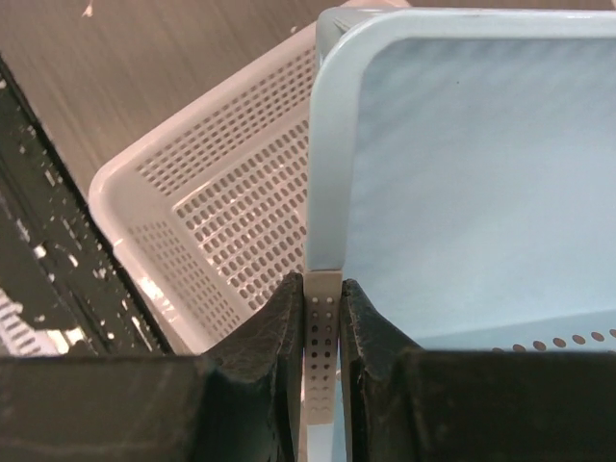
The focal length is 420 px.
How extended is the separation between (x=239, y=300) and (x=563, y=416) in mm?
452

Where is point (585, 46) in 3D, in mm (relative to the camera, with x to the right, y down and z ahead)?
(108, -72, 156)

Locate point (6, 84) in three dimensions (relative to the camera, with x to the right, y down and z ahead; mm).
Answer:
(-315, -154, 452)

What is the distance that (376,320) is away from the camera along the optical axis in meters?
0.099

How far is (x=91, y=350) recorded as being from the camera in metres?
0.447

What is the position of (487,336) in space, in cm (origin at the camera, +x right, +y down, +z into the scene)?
(11.2, 6.6, 25.2)

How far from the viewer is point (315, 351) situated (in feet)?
0.433

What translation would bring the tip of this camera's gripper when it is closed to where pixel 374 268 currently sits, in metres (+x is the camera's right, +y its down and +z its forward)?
(0.029, -0.001, 0.061)

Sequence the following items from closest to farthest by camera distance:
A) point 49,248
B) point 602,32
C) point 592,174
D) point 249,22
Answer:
point 602,32, point 592,174, point 49,248, point 249,22

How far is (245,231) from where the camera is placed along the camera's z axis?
470 millimetres

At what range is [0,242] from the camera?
0.442 meters

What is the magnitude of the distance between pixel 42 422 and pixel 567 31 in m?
0.127

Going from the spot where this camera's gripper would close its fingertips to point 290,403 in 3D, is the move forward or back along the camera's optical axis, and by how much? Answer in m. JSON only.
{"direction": "back", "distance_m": 0.066}

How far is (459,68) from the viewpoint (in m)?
0.157

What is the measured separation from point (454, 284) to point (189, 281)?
26.5cm

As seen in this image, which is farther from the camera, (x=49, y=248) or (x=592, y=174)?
(x=49, y=248)

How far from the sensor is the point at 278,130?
47.4 centimetres

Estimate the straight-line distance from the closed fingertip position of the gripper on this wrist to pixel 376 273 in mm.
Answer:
70

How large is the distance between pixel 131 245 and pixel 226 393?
0.342m

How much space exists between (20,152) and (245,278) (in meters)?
0.269

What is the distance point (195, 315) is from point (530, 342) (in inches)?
10.49

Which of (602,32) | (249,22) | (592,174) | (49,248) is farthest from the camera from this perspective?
(249,22)

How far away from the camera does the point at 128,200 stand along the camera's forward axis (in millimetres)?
377

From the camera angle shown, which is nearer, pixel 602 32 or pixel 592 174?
pixel 602 32

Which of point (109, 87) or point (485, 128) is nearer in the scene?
point (485, 128)

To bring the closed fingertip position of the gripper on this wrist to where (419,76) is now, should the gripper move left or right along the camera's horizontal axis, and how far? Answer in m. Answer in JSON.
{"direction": "right", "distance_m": 0.037}

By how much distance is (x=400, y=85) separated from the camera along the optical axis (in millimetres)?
157
